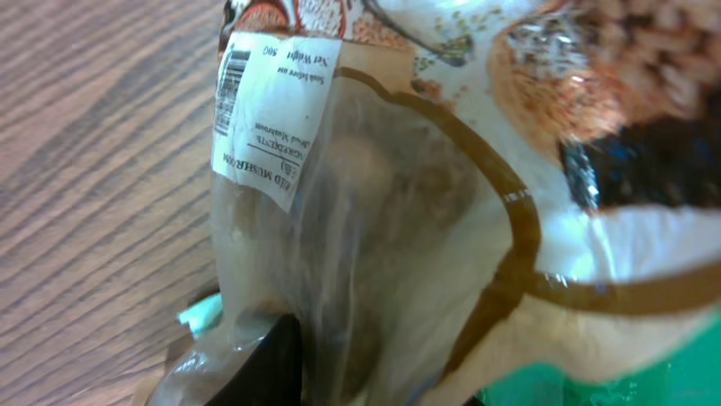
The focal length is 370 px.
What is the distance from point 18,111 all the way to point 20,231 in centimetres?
5.5

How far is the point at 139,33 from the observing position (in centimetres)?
14.7

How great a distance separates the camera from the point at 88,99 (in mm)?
153

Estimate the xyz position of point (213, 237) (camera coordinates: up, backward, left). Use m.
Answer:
(-0.016, -0.167, 0.066)

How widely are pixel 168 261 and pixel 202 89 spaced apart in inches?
3.17

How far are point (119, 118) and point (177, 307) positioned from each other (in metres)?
0.091

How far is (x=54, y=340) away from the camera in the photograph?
18.0cm

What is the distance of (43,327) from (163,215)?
88 millimetres

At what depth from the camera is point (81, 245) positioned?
6.63 inches

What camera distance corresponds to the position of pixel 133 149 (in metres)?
0.158

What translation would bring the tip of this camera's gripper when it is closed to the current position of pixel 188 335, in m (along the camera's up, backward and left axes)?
(-0.032, -0.086, 0.084)

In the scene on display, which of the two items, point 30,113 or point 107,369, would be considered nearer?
point 30,113

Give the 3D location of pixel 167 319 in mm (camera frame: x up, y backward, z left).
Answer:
(-58, -179, 93)

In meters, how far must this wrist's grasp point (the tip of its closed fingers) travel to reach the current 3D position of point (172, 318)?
0.125

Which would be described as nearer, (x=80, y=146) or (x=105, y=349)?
(x=80, y=146)

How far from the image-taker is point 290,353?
76 mm

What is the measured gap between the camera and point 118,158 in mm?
159

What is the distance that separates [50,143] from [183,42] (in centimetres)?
7.5

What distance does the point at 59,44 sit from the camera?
5.82 inches

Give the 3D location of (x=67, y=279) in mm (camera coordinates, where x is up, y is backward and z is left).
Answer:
(-37, -173, 138)

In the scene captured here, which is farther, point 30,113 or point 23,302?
point 23,302

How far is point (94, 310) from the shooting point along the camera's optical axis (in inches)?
6.96

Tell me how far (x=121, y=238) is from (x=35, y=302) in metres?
0.057

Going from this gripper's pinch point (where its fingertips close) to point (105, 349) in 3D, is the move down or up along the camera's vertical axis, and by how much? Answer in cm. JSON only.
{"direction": "down", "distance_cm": 3.9}
